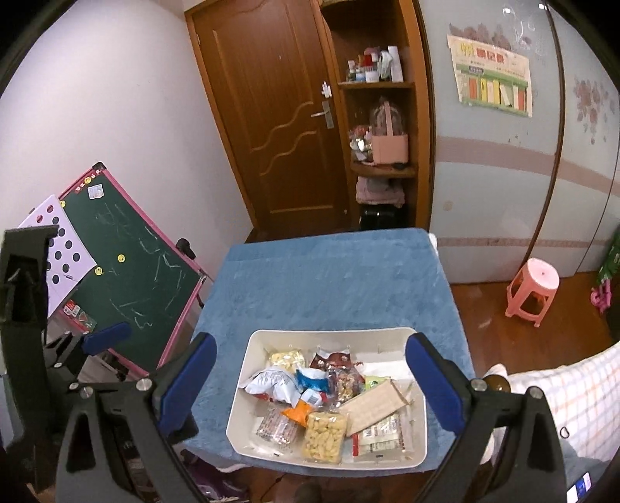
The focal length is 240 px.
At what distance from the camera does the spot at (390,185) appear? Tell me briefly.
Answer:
Depth: 1.31 meters.
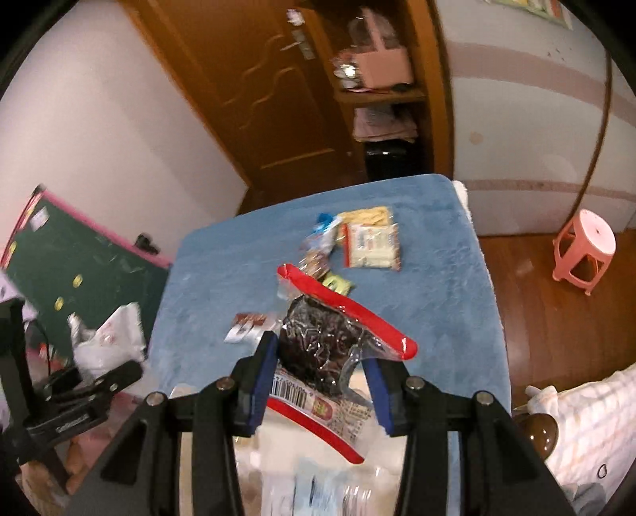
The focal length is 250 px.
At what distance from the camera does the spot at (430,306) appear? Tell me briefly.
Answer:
Depth: 0.30 meters.
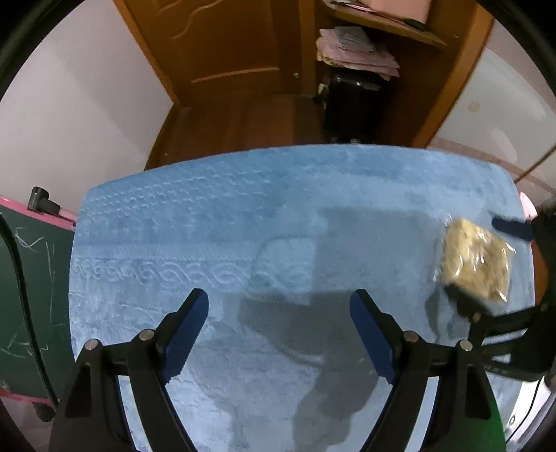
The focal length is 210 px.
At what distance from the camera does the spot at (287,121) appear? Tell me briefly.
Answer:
Depth: 1.03 meters.
